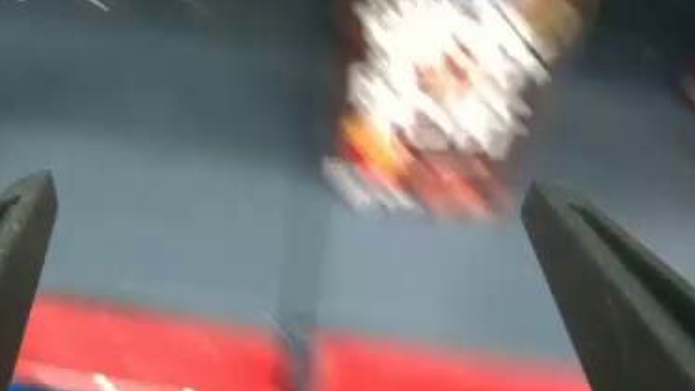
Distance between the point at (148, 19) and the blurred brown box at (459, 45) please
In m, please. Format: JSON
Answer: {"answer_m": 0.266}
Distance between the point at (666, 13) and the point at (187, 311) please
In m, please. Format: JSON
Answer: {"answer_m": 0.450}
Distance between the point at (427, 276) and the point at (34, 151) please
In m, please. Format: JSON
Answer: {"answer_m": 0.236}
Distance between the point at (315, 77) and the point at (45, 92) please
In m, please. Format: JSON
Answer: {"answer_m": 0.190}
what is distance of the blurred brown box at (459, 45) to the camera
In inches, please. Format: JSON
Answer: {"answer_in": 12.9}
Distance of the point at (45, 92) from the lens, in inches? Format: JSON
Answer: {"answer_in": 15.2}
